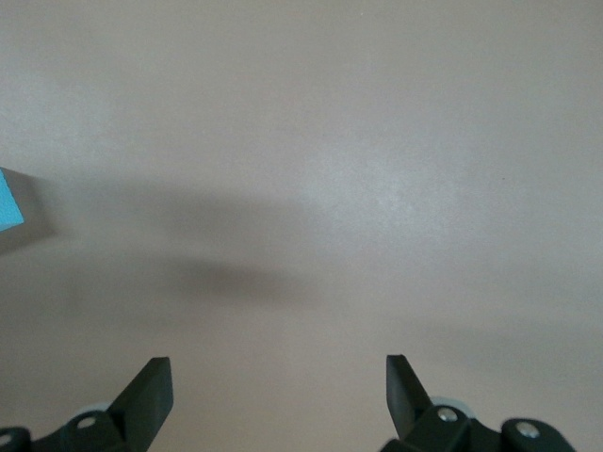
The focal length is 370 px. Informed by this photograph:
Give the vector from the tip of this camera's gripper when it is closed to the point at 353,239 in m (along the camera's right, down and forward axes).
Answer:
(0.061, -0.048, 0.201)

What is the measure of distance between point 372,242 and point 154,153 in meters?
0.231

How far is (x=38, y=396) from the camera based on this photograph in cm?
36.8

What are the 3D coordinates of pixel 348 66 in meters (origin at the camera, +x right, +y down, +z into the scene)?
(0.043, -0.156, 0.352)

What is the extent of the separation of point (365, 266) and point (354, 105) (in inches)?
6.27

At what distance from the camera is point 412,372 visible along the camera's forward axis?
13.2 centimetres

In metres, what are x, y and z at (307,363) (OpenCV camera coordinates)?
(0.004, 0.140, 0.374)

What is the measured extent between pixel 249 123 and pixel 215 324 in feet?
0.664

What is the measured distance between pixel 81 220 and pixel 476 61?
1.371 feet

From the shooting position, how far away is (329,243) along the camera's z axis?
36.5 cm

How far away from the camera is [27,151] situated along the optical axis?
34.9 cm

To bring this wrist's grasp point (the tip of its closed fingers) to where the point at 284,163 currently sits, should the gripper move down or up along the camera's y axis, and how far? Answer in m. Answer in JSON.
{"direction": "up", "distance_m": 0.123}

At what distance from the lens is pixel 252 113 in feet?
1.157

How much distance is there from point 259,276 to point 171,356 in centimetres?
12.3

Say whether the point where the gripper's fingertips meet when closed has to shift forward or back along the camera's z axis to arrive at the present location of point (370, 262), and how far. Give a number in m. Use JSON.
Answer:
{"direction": "forward", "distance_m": 0.204}

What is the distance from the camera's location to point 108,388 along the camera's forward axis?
369 mm

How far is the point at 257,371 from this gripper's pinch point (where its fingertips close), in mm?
230

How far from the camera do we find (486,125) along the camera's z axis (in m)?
0.360

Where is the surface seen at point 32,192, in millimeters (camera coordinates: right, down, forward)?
(-264, -34, 352)

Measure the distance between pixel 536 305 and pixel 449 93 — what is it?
0.772ft

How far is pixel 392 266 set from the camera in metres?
0.369

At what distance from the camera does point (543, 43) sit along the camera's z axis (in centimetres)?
35.5
